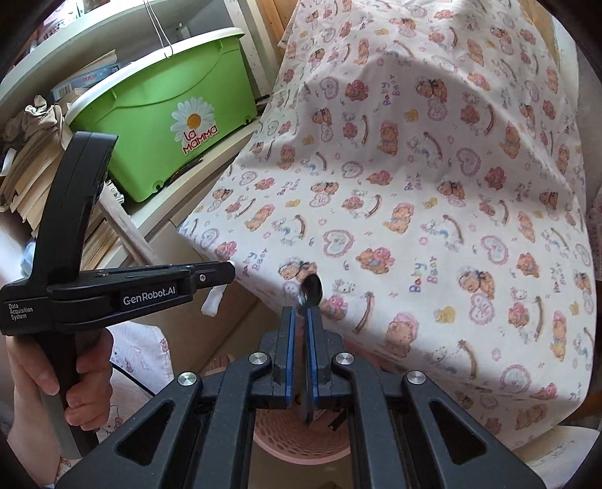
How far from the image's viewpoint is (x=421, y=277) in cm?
17.6

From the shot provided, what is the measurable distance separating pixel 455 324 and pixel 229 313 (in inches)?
23.64

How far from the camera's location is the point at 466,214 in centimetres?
20.1

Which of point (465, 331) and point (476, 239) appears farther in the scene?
point (476, 239)

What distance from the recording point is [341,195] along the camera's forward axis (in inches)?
10.73

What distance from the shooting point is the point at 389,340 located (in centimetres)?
15.5

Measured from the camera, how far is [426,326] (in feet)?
0.489

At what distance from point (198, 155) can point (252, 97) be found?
8.31 inches

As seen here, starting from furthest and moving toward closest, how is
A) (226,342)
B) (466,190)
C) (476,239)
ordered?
(226,342), (466,190), (476,239)

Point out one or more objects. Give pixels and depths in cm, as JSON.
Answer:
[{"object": "black spoon", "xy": [311, 291], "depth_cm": 19.1}, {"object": "basket", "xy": [301, 436], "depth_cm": 36.5}]

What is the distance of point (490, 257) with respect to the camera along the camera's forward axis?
0.539 feet

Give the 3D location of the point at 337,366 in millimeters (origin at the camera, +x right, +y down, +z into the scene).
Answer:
(13, 39, 72)

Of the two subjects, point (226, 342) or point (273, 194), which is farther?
point (226, 342)

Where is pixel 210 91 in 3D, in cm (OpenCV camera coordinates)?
(-20.0, -35.8, 39.0)

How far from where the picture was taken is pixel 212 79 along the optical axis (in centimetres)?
37.6

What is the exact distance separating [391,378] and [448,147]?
274 mm

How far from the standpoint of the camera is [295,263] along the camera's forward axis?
0.223 m

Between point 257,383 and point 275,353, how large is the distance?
0.049 feet
